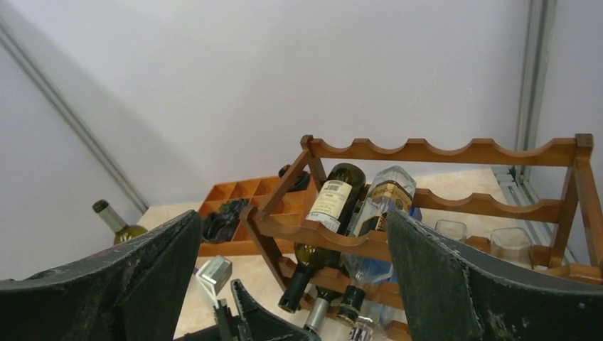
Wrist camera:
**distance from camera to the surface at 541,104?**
roughly 633 millimeters

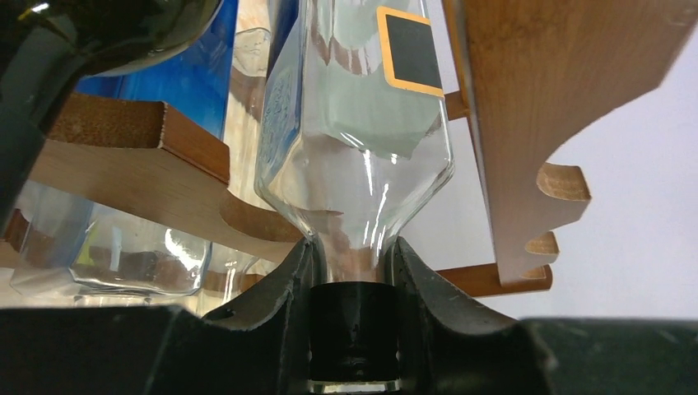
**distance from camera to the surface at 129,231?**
roughly 153 millimeters

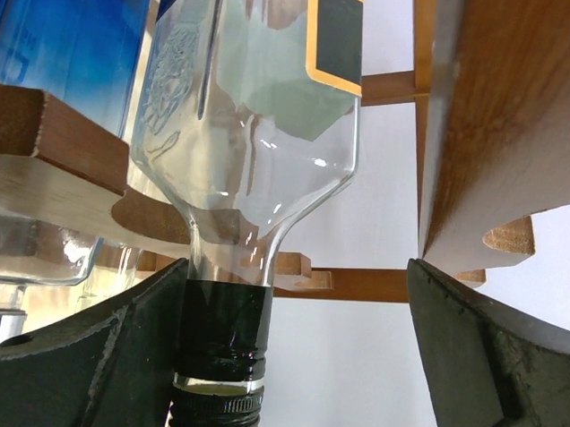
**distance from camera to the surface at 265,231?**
roughly 113 millimeters

